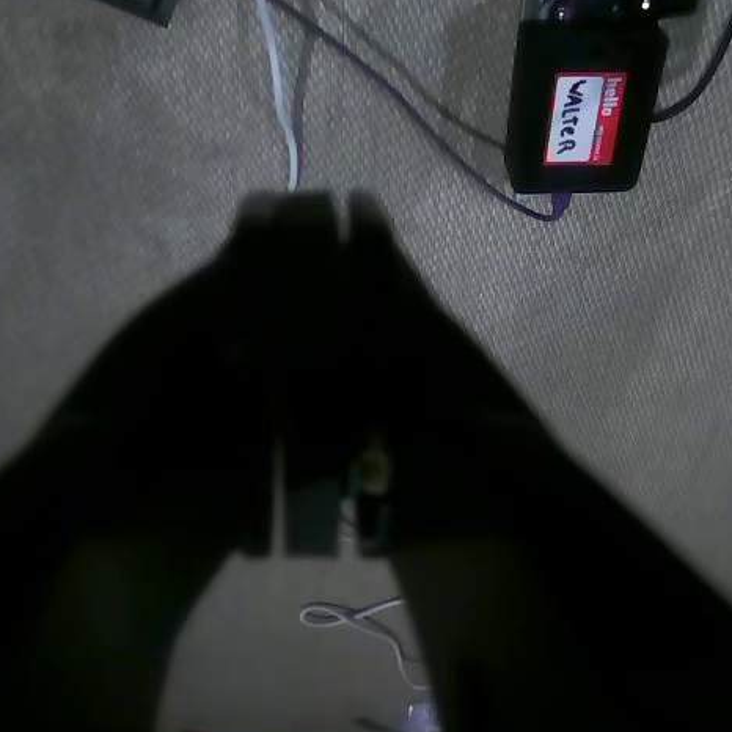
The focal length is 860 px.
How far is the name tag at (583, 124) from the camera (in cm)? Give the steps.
Actual span ≈ 6.8 cm
Edges: (578, 165), (591, 73)
Span in the image = √((591 − 578)² + (165 − 73)²) = 93 px
Depth = focal length × actual span / span in the image = 860 × 6.8 / 93 = 62.9 cm
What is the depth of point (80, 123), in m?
0.71
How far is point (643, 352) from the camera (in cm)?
85.1
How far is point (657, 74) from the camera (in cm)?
62.1
